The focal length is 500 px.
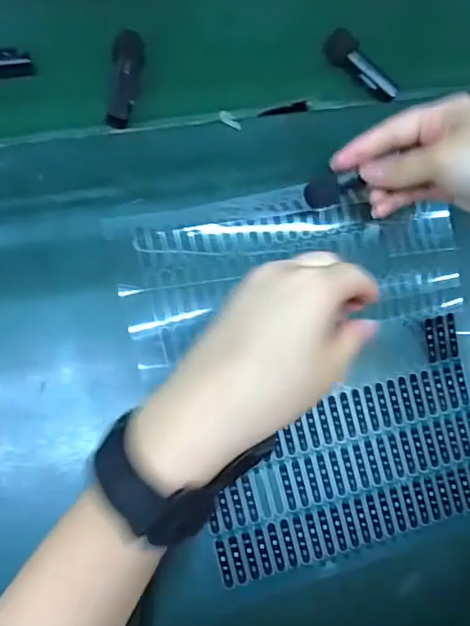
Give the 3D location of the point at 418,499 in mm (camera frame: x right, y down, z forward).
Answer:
(130, 132, 334)

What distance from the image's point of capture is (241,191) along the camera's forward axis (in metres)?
0.359

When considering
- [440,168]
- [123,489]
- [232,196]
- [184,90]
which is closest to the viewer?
[123,489]

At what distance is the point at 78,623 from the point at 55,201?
0.251 meters

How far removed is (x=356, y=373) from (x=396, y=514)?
103 mm

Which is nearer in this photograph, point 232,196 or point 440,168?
point 440,168

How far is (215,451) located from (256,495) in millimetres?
150

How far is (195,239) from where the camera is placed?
33.8 cm

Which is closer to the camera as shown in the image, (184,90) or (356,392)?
(356,392)

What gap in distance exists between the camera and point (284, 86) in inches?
16.06

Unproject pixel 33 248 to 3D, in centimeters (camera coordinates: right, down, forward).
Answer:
(-12.6, -3.9, 33.8)

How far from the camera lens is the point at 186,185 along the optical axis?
35.9 centimetres

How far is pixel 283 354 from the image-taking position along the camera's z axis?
20.2cm

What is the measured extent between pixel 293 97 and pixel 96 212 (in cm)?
17.5

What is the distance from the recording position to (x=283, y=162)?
367 mm

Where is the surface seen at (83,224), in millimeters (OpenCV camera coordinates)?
(-96, -55, 342)

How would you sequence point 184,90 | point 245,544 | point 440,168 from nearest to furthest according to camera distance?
point 440,168
point 245,544
point 184,90

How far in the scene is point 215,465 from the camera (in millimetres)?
194

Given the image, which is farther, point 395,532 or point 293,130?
point 293,130

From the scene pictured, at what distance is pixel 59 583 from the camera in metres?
0.217

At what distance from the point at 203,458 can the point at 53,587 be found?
9.8 cm

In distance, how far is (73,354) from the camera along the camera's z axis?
1.068ft

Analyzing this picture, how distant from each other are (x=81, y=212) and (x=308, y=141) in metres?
0.163
